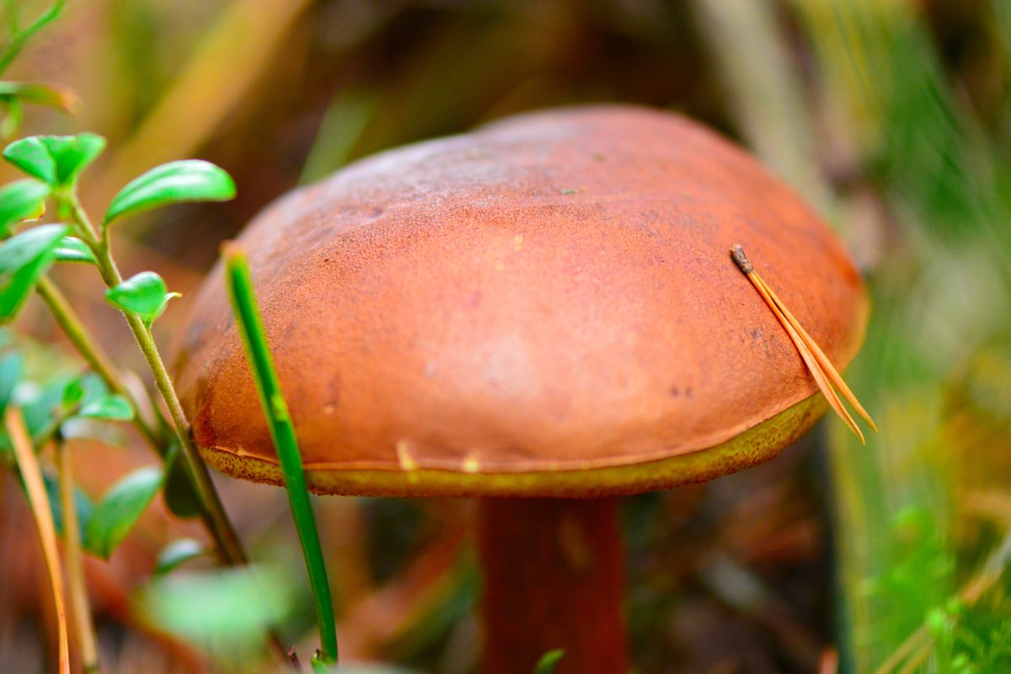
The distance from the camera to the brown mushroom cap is 0.136 m.
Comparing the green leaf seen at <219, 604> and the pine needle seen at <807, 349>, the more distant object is the pine needle.
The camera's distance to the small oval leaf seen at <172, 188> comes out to 0.133 m.
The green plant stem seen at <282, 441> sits 0.132 m from the camera.
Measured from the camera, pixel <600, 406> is 0.131 m away.
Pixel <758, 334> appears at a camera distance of 0.145 m.
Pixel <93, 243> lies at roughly 0.138 m from the camera.
